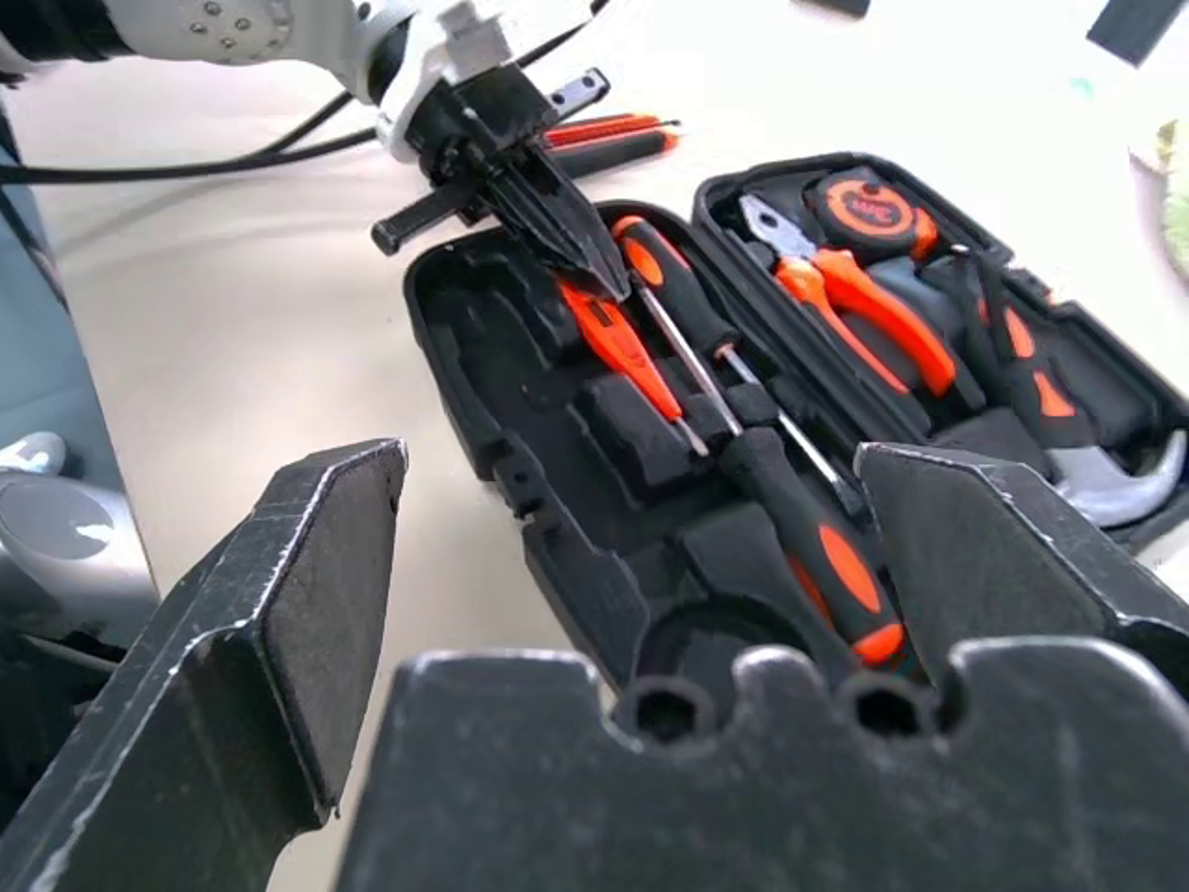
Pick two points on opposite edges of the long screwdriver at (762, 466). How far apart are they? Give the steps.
Physical span ≈ 2.2 cm
Edge pixels: (737, 484), (783, 452)
Span in pixels = √((783 - 737)² + (484 - 452)²) = 56 px
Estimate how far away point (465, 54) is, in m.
0.273
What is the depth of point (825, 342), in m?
0.306
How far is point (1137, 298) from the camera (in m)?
0.395
